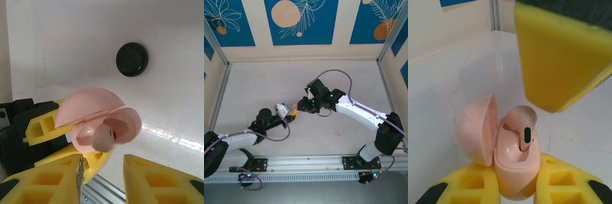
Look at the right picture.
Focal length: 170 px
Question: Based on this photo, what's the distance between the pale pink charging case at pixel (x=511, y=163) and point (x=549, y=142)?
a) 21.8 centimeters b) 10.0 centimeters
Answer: a

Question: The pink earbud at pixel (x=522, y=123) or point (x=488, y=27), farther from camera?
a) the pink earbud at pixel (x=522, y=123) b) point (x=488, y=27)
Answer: b

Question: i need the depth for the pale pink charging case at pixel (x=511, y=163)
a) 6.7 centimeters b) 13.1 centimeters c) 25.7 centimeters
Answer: a

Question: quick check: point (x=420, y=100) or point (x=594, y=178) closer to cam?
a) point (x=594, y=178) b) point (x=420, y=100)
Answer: a

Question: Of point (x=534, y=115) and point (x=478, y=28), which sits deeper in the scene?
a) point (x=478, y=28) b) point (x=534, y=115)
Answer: a

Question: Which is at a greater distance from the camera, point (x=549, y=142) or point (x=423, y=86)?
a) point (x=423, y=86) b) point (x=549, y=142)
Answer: a

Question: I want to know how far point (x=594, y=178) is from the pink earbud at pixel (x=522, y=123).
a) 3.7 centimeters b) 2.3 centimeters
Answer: a

